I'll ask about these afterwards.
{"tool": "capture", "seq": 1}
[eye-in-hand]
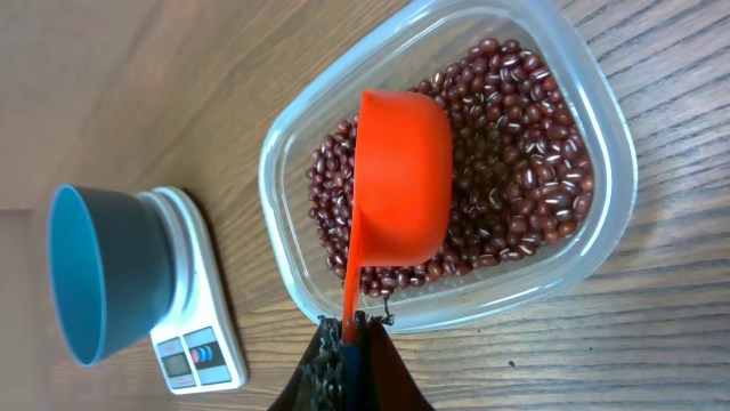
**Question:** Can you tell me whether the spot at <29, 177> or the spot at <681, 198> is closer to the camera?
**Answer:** spot at <681, 198>

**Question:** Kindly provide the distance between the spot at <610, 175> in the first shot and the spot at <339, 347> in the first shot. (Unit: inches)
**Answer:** 3.4

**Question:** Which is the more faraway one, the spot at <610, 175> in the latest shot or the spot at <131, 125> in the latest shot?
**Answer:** spot at <131, 125> in the latest shot

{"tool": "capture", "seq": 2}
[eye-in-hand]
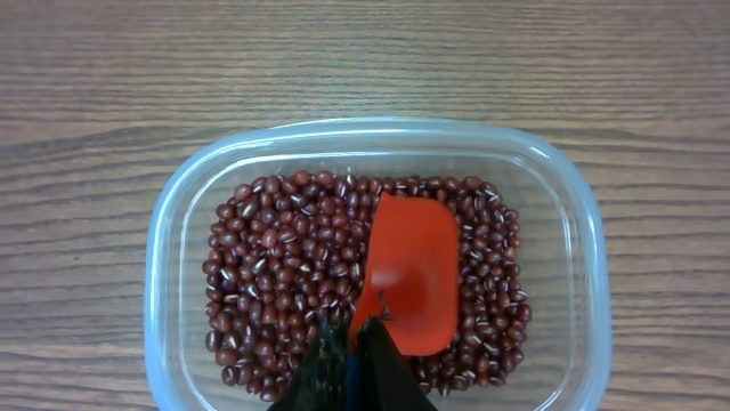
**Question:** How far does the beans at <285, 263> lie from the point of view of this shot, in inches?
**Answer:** 5.8

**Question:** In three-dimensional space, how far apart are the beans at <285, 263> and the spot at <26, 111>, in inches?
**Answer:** 7.3

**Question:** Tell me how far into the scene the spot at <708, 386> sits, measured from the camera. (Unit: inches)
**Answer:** 7.5

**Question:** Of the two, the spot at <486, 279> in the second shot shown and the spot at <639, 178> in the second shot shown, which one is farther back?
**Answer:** spot at <639, 178> in the second shot shown

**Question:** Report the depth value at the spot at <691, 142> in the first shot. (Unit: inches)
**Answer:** 5.7

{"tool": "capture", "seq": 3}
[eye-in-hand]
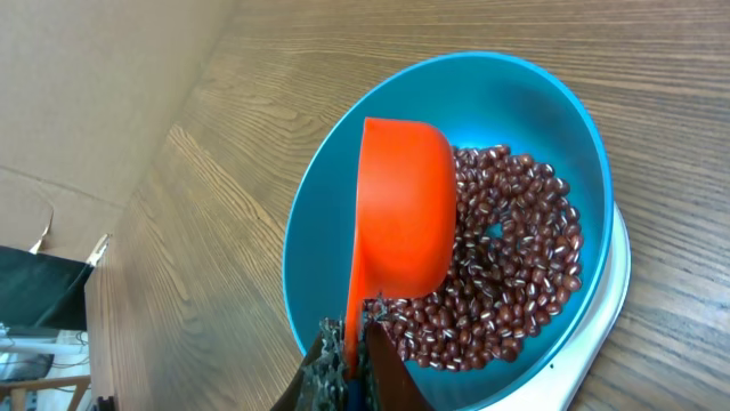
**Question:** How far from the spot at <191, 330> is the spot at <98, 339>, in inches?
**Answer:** 13.6

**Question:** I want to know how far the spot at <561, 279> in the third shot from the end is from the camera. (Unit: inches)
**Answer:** 4.5

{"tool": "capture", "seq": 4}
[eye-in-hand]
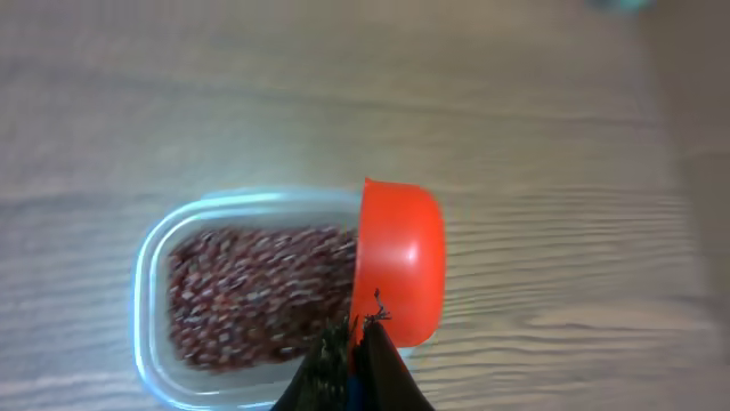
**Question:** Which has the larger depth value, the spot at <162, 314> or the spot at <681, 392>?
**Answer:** spot at <681, 392>

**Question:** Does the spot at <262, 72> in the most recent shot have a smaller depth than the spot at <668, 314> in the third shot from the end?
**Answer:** No

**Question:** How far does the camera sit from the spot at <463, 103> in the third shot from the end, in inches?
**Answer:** 8.1

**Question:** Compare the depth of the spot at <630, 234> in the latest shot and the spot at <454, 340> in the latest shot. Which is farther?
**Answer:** spot at <630, 234> in the latest shot

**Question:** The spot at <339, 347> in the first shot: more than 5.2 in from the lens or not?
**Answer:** No

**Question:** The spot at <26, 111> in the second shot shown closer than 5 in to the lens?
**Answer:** No

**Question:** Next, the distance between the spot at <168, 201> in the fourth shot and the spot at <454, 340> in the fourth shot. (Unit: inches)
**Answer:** 9.9

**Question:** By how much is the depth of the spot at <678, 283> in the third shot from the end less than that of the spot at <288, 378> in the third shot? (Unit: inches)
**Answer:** 5.1

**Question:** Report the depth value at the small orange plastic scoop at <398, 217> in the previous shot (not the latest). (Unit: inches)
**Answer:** 4.2

